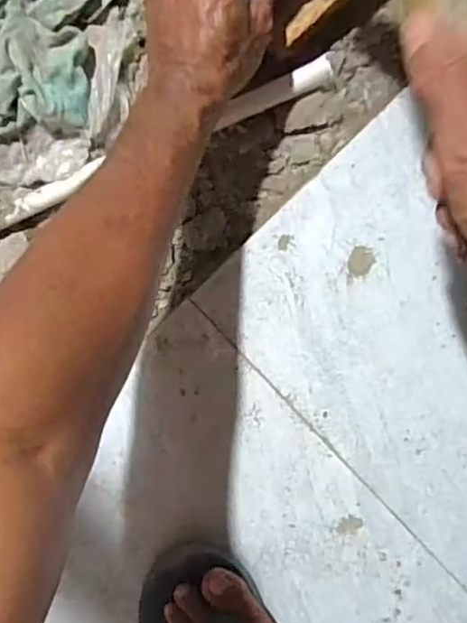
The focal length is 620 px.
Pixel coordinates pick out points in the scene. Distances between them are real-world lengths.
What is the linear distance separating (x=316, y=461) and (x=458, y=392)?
12.2 cm

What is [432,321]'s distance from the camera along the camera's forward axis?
0.485 m

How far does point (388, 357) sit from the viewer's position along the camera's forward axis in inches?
19.22

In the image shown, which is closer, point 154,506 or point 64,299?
point 64,299

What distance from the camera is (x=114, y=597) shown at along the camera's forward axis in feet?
1.653

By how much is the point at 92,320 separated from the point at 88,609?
348mm

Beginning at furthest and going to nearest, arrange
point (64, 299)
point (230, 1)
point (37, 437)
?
point (230, 1) > point (64, 299) > point (37, 437)

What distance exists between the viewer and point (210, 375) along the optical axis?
49.6 cm

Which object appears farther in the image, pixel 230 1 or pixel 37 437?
pixel 230 1

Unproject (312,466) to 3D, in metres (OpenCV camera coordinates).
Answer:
(0.064, 0.127, 0.497)

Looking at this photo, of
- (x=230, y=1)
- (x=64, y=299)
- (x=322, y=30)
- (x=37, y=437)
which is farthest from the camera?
(x=322, y=30)

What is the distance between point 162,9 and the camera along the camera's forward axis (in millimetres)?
400

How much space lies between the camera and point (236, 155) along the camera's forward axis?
1.680 ft

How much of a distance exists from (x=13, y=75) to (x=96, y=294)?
26.9 centimetres

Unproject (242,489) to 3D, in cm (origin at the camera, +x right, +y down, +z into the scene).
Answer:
(0.7, 14.8, 50.0)

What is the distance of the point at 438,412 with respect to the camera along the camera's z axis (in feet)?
1.609

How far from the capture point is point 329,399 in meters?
0.494

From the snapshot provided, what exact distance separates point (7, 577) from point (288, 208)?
0.365m

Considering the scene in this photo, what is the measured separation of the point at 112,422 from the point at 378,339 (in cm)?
22.4

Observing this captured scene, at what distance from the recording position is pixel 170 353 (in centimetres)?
49.5

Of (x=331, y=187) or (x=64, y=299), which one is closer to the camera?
(x=64, y=299)

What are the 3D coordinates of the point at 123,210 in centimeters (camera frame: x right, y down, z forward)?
(-5.9, -5.2, 32.7)

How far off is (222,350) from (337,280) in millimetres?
105
